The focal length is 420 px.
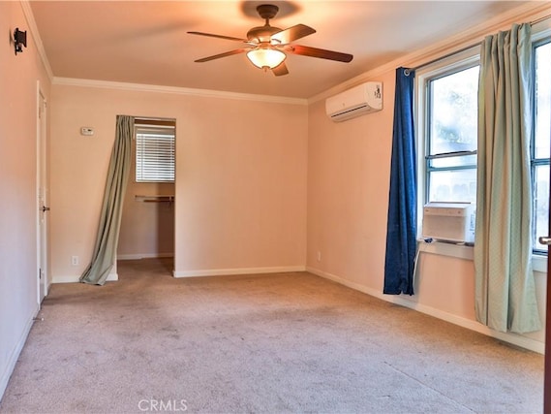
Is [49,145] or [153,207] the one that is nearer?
[49,145]

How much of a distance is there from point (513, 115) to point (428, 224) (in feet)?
3.91

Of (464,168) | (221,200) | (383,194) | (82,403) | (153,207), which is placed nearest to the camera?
(82,403)

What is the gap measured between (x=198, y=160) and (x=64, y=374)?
3.56 m

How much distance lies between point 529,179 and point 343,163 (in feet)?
8.26

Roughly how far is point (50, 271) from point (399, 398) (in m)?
4.28

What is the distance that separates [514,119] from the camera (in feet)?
9.73

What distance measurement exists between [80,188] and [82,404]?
356 cm

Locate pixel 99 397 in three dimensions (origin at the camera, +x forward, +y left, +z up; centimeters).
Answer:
(227, 95, -102)

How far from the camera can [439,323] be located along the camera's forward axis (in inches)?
144

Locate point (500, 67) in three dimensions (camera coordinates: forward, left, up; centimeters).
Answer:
(309, -162, 101)

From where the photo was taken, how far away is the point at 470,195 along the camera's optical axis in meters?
3.64

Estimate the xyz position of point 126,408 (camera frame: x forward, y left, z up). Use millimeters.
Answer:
(2151, 762, -1028)

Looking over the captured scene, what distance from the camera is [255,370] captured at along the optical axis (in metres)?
2.63

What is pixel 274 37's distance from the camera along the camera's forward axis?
3000 millimetres

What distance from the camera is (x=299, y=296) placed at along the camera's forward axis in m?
4.61

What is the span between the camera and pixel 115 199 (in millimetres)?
5225

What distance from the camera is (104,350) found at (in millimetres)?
2930

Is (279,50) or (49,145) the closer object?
(279,50)

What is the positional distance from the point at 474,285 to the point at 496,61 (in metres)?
1.73

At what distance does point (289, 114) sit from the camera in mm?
6074

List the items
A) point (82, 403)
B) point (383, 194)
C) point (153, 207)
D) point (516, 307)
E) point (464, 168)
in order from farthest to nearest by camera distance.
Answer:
point (153, 207) → point (383, 194) → point (464, 168) → point (516, 307) → point (82, 403)

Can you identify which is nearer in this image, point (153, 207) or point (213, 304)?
point (213, 304)
